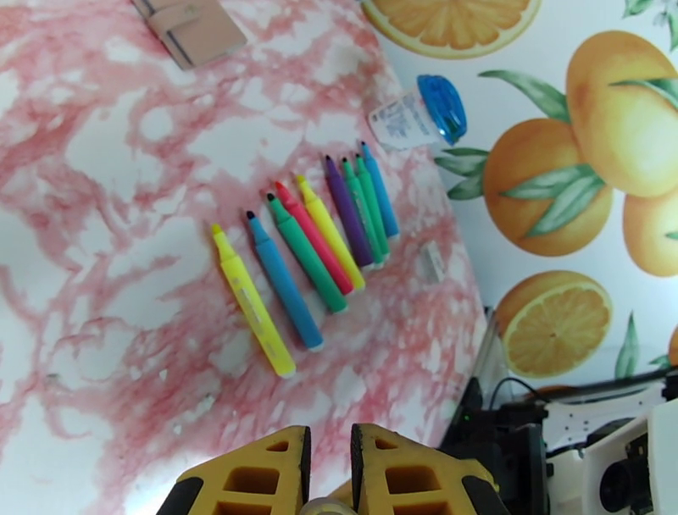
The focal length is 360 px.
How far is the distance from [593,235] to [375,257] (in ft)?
1.569

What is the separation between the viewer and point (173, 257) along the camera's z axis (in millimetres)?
219

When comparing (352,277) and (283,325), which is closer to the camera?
(283,325)

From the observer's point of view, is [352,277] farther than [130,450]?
Yes

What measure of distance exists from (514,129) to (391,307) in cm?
41.7

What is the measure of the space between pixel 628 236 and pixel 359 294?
1.806 feet

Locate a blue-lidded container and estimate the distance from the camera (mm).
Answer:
(424, 110), 388 mm

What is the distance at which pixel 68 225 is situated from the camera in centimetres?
16.4

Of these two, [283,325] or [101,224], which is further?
[283,325]

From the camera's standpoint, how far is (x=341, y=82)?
417 mm

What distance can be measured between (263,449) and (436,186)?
0.574 m

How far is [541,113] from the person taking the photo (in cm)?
50.8

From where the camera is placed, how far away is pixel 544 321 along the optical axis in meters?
0.661

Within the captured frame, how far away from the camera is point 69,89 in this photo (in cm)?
16.4

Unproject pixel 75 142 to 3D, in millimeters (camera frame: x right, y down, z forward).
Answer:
(-161, -75, 170)

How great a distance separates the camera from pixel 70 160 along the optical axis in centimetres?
16.8

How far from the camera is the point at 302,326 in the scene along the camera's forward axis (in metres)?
0.282

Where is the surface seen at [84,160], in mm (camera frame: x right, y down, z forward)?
(-154, -63, 175)
